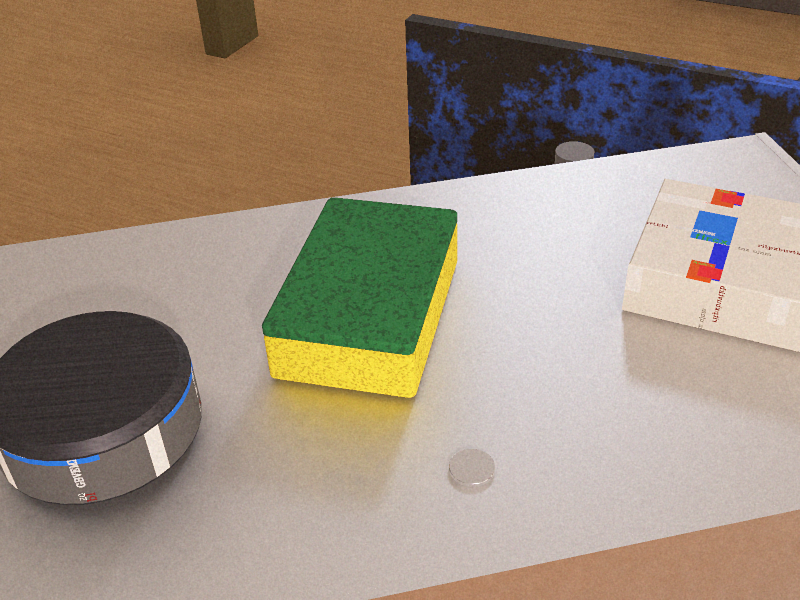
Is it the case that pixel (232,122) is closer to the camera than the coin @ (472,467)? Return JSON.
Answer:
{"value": false}
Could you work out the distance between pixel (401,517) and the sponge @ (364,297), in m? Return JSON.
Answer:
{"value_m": 0.102}
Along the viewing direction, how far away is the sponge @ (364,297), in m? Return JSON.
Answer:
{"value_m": 0.415}
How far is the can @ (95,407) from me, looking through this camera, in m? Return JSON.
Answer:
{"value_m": 0.364}
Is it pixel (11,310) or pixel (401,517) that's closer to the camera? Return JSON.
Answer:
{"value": "pixel (401,517)"}
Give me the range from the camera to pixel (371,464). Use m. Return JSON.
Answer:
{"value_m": 0.382}
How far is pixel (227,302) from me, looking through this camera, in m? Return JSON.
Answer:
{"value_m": 0.467}
